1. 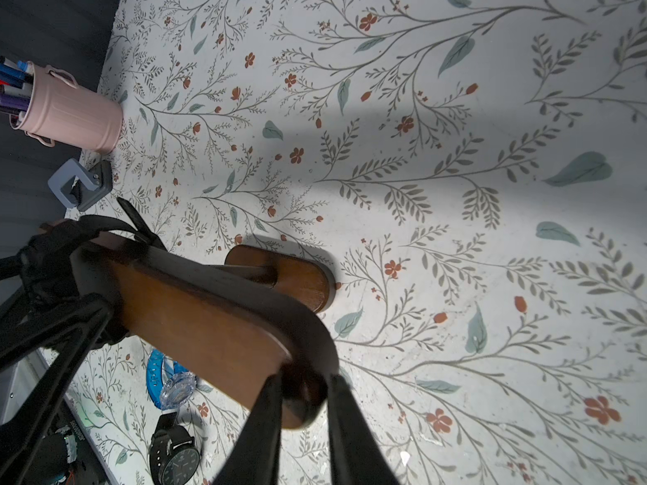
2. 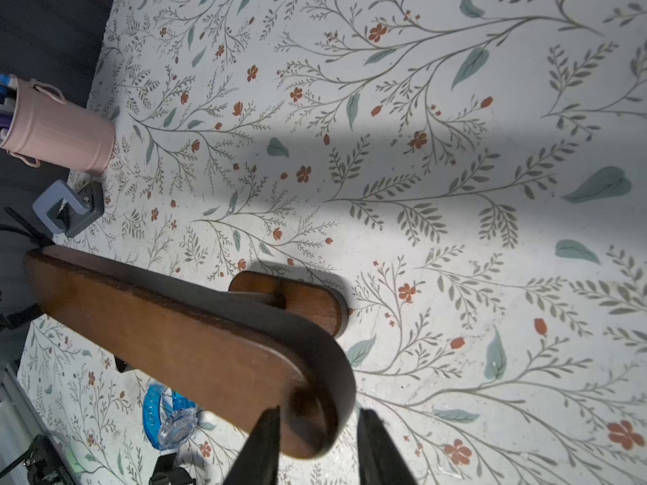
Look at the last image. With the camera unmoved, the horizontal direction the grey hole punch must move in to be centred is right.
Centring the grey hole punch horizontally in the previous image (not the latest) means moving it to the right.
